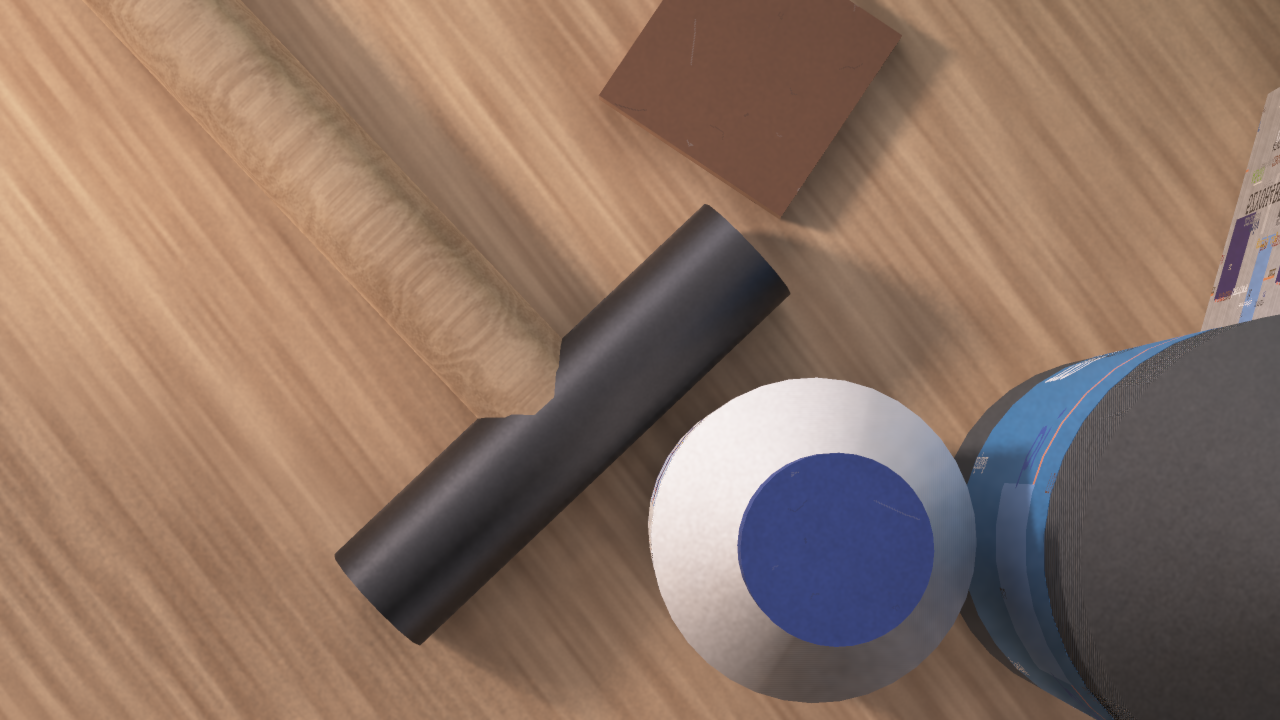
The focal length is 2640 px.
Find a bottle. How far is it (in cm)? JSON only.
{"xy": [812, 539], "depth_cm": 40.9}
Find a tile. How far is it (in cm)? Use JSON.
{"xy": [750, 85], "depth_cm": 57.9}
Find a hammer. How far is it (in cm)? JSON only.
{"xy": [454, 311], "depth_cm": 55.8}
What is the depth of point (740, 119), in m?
0.579
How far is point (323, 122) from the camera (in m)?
0.562
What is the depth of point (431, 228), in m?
0.562
